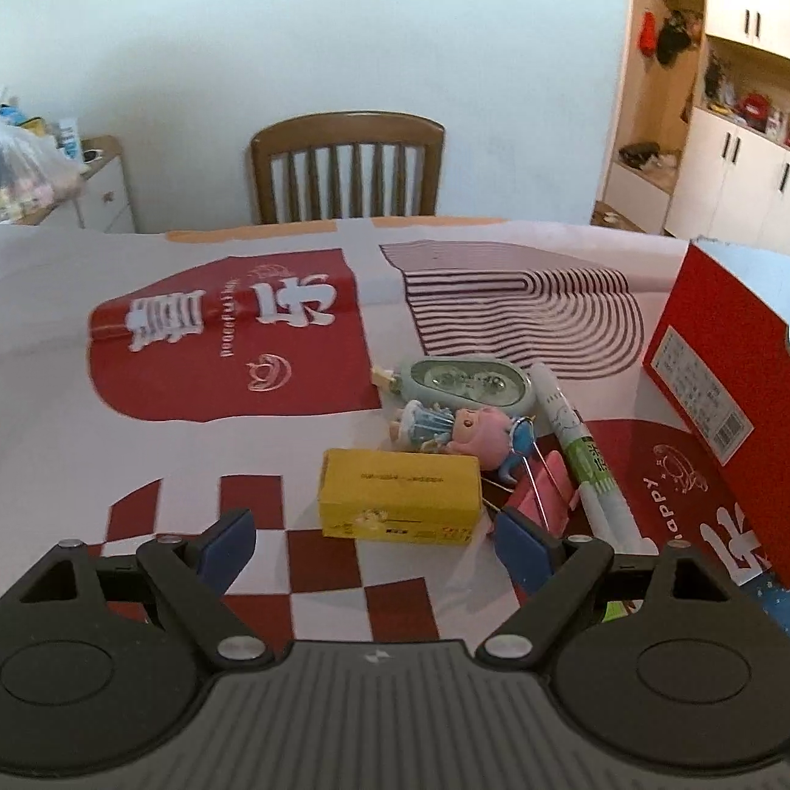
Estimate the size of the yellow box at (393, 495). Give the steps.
Physical size ~ 6.9 cm
Endpoints: (319, 491), (480, 501)
Apparent size = sqrt((480 - 319)**2 + (501 - 491)**2) = 161 px
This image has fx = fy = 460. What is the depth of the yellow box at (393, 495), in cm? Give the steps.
Depth = focal length * physical size / apparent size = 460 * 6.9 / 161 = 19.7 cm
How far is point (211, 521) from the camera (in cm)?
20.4
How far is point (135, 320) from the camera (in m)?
0.309
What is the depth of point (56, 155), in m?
0.511
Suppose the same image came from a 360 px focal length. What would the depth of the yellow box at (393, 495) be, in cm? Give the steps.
Depth = focal length * physical size / apparent size = 360 * 6.9 / 161 = 15.4 cm
